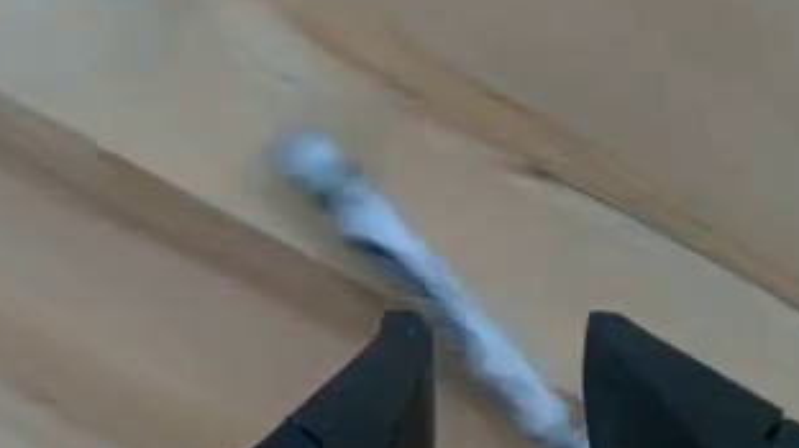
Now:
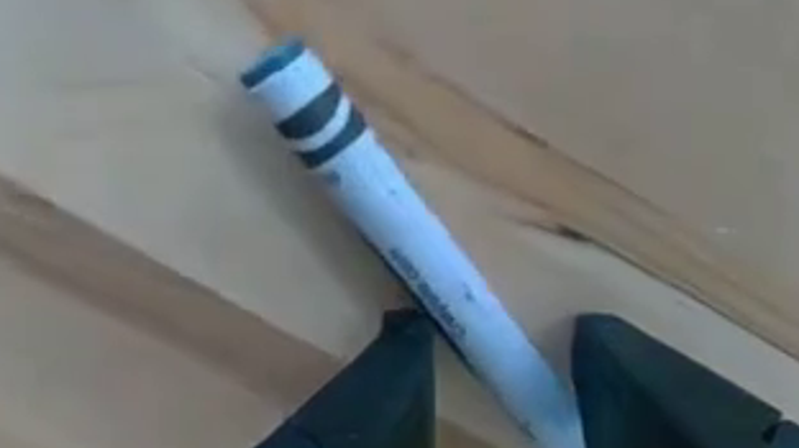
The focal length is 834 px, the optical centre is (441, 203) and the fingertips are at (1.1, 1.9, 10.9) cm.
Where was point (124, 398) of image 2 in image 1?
[198, 329]
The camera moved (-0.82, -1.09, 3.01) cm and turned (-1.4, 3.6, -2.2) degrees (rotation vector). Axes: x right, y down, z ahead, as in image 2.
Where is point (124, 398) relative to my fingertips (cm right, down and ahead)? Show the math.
Same point in image 1: (198, 329)
Lens distortion: small
With the camera's turn undone = (198, 329) rotated by (1.4, -3.6, 2.2) degrees = (137, 300)
Shift in y = 300 − 398 = -98 px
Pixels from centre = 300 − 203 = 97 px
Depth = (focal length × move down − pixels from centre × move ahead) ÷ shift = (834 × (-1.09) − 97 × 3.01) ÷ (-98) = (-909.06 − 291.97) ÷ (-98) = -1201.03 ÷ (-98) = 12.3 cm
Right of the camera = (x − centre x) × depth ÷ focal length = (124 − 441) × 12.3 ÷ 834 = -4.7 cm
Down from the camera = (y − centre y) × depth ÷ focal length = (398 − 203) × 12.3 ÷ 834 = 2.9 cm
Offset = (right, down, depth) − fingertips = (-4.7, 2.9, 12.3) − (1.1, 1.9, 10.9) = (-5.8, 1.0, 1.4) cm
Between the fingers? no
